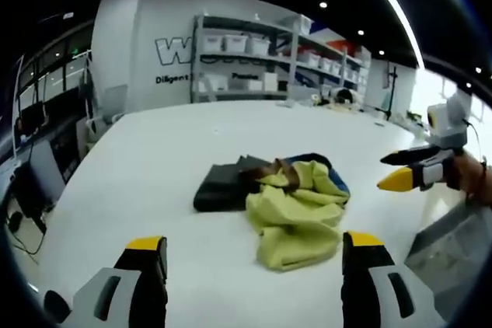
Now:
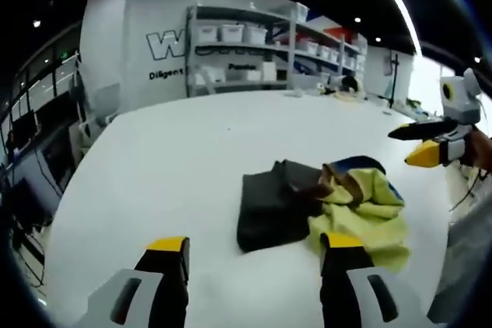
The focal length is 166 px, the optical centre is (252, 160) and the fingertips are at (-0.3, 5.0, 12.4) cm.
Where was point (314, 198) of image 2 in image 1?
[253, 179]
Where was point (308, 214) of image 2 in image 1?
[249, 192]
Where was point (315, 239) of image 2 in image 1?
[249, 210]
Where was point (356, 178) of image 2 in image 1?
[296, 168]
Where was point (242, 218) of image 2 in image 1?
[200, 189]
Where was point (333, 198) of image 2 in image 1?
[269, 180]
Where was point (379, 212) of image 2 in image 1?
[314, 198]
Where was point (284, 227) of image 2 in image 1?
[233, 199]
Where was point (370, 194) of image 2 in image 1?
[311, 184]
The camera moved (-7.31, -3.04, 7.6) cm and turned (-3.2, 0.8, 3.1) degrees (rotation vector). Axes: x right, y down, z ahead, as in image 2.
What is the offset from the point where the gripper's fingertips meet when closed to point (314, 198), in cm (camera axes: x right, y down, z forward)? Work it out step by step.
In image 1: (253, 179)
Lens distortion: small
Without the rotation = (253, 179) rotated by (3.2, -0.8, -3.1) degrees = (251, 170)
Disparity in x = 251 - 314 = -63 px
Pixels from centre = 251 - 252 = -1 px
Depth = (focal length * move right - pixels from centre * move ahead) / disparity = (166 * (-7.31) - (-1) * 7.6) / (-63) = (-1213.46 - (-7.6)) / (-63) = -1205.86 / (-63) = 19.1 cm
Right of the camera ≈ 7.7 cm
Down from the camera ≈ 4.7 cm
From the fingertips = (right, down, depth) - fingertips = (7.7, 4.7, 19.1) - (-0.3, 5.0, 12.4) = (8.0, -0.3, 6.7) cm
Between the fingers? no
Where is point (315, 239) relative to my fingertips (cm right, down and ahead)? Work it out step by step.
In image 1: (249, 210)
Lens distortion: too large to triangulate
Estimated depth ≈ 15.9 cm
Right of the camera ≈ 7.0 cm
Down from the camera ≈ 8.8 cm
From the fingertips = (right, down, depth) - fingertips = (7.0, 8.8, 15.9) - (-0.3, 5.0, 12.4) = (7.3, 3.8, 3.5) cm
Between the fingers? no
